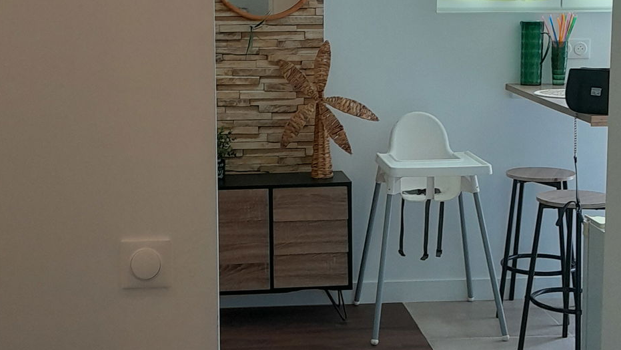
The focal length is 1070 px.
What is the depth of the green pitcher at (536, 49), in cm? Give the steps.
Edges: (534, 20), (534, 85)
Physical size ≈ 28.9 cm
Size in the image = 85 − 20 = 65 px
Distance = focal length × physical size ÷ size in the image = 1070 × 28.9 ÷ 65 = 475.7 cm
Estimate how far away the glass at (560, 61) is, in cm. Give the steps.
Edges: (559, 42), (559, 86)
Physical size ≈ 19.9 cm
Size in the image = 86 − 42 = 44 px
Distance = focal length × physical size ÷ size in the image = 1070 × 19.9 ÷ 44 = 483.9 cm
